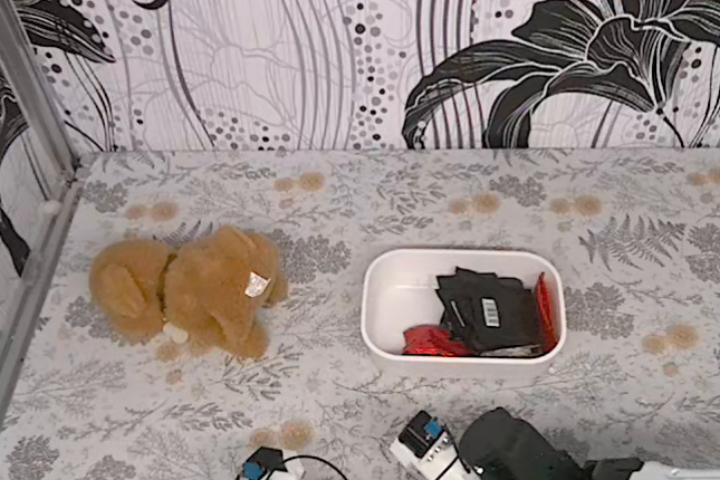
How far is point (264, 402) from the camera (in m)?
0.980
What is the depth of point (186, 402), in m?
0.981
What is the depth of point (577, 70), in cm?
116.4
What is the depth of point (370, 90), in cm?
118.9
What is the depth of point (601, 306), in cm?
106.8
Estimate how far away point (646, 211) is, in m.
1.172
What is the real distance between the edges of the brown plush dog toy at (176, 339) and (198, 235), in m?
0.133
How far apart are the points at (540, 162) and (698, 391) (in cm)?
41.9
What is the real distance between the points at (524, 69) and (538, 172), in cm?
15.4
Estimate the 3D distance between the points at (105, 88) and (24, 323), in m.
0.347
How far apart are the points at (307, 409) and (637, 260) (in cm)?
48.8
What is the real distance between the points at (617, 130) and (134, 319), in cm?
74.7
